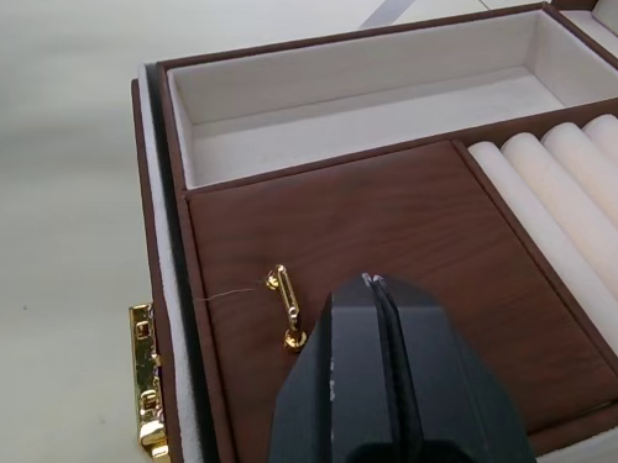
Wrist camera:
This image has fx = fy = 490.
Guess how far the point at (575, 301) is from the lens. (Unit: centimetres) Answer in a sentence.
Seen from the camera, the point at (575, 301) lies at a depth of 10.6cm.

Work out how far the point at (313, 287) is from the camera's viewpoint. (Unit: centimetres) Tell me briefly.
The point at (313, 287) is at a depth of 11.0cm.

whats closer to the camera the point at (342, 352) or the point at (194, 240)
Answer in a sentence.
The point at (342, 352) and the point at (194, 240) differ in depth, and the closer of them is the point at (342, 352).

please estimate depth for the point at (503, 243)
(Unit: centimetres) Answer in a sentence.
The estimated depth of the point at (503, 243) from the camera is 11.7cm.

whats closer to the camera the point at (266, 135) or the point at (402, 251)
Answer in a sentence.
Of the point at (266, 135) and the point at (402, 251), the one in front from the camera's view is the point at (402, 251).

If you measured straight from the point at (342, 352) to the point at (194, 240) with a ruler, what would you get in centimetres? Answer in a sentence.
The point at (194, 240) lies at a distance from the point at (342, 352) of about 6.2cm.

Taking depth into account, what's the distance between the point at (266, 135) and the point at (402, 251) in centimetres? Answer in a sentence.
Taking depth into account, the point at (266, 135) and the point at (402, 251) are 9.3cm apart.

